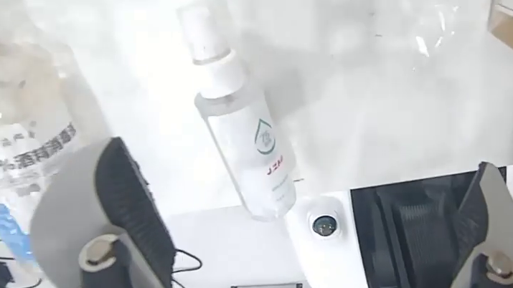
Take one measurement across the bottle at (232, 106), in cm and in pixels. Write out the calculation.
Physical size ≈ 14.4 cm
Edges: (190, 5), (279, 217)
Size in the image = √((279 - 190)² + (217 - 5)²) = 230 px
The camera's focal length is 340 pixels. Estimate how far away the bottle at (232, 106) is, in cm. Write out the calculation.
Depth = focal length · physical size / size in the image = 340 · 14.4 / 230 = 21.3 cm
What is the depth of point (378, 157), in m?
0.27
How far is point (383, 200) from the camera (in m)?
0.78
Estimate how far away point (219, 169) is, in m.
0.26
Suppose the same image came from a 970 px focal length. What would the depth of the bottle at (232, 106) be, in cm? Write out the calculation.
Depth = focal length · physical size / size in the image = 970 · 14.4 / 230 = 60.7 cm
